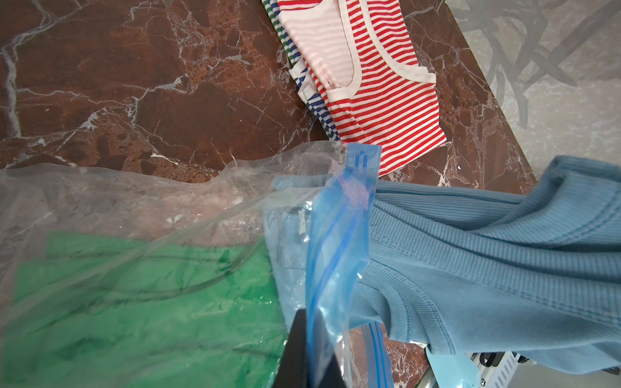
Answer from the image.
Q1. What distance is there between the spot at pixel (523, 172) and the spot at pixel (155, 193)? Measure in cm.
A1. 67.5 cm.

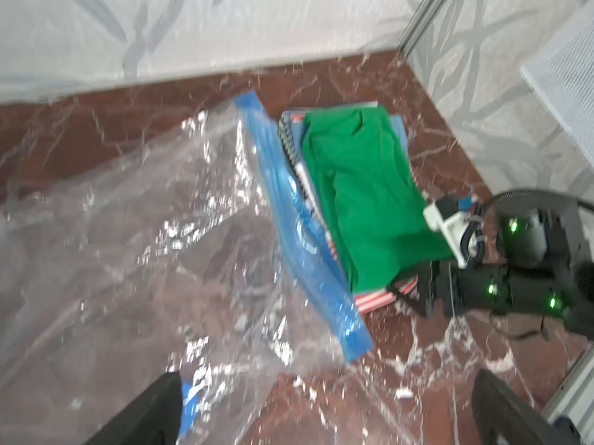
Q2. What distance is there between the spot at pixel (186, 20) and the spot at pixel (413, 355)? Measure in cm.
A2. 57.7 cm.

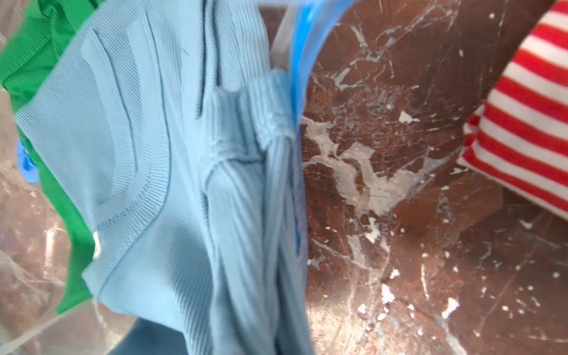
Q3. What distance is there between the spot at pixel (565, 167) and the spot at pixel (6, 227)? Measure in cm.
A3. 43.5 cm.

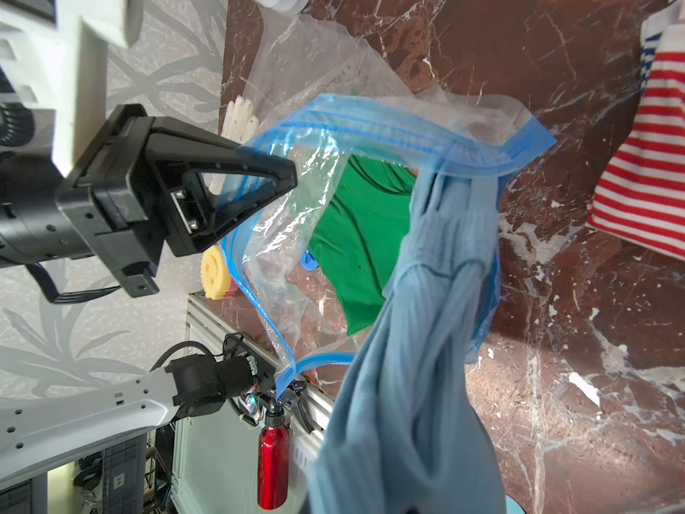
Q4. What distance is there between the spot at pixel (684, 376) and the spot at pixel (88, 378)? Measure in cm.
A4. 93.4 cm.

